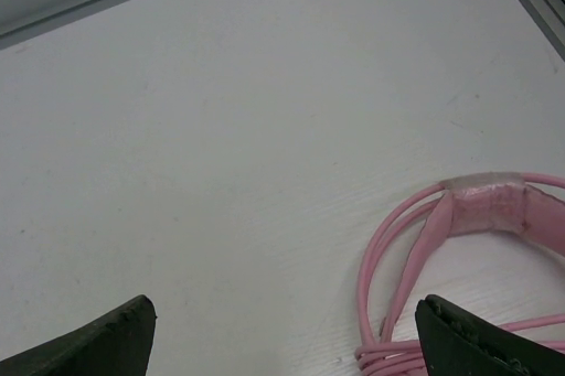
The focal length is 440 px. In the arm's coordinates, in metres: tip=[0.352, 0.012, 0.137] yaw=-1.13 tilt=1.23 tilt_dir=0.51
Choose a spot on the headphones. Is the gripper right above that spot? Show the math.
Headphones: at (496, 201)
Going straight down, the gripper lands at: (327, 356)
Gap right in the image: about 0.109 m
Gap up in the image: about 0.083 m
Image right, in the arm's axes = (cos(yaw), sin(yaw)) = (cos(-1.13), sin(-1.13)) = (0.427, -0.904)
Image up, in the arm's axes = (-sin(yaw), cos(yaw)) = (0.904, 0.427)
Move = gap right * image right + gap up * image up = 0.109 * (0.427, -0.904) + 0.083 * (0.904, 0.427) = (0.122, -0.063) m
Goal = tip + move = (0.352, 0.012) + (0.122, -0.063) = (0.474, -0.051) m
Distance to move = sqrt(0.122^2 + (-0.063)^2) = 0.137 m
Lined up (within 0.02 m)? 0.137 >= 0.02, so no
